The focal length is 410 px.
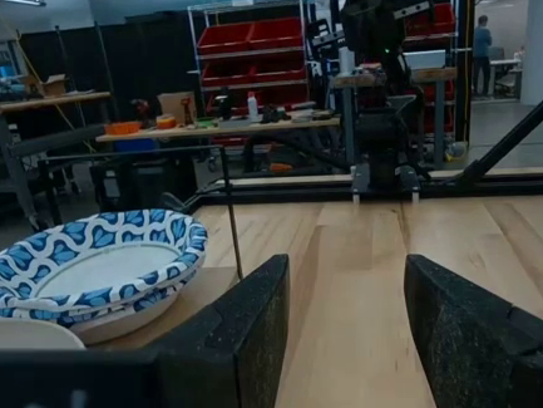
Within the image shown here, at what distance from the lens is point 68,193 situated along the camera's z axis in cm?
386.7

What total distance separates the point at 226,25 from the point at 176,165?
1.281 m

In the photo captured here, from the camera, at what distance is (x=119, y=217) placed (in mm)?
467

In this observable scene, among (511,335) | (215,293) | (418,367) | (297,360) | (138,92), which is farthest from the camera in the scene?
(138,92)

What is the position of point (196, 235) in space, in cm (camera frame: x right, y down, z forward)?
(-7.1, 3.0, 40.1)

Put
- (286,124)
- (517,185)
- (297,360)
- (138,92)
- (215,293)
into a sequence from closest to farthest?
(297,360), (215,293), (517,185), (286,124), (138,92)

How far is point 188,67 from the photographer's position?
3846mm

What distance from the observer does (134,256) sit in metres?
0.450

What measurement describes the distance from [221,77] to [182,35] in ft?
2.394

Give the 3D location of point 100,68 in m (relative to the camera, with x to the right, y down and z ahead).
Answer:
(-1.612, -1.293, 4.073)

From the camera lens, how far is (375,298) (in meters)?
0.443

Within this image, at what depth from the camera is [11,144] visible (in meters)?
3.016

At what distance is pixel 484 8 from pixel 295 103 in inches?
98.58

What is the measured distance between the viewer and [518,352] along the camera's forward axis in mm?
56

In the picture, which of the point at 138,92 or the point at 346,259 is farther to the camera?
the point at 138,92

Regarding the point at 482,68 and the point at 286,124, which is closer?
the point at 286,124

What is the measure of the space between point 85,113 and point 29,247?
3780mm

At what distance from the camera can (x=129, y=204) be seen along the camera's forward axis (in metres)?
2.967

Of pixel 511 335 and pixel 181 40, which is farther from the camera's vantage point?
pixel 181 40

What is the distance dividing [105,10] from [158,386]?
5456 millimetres

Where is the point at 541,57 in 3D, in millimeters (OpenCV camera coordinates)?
(2855, -1560, 3984)

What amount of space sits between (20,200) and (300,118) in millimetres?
2117

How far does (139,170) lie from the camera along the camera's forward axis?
2877 mm
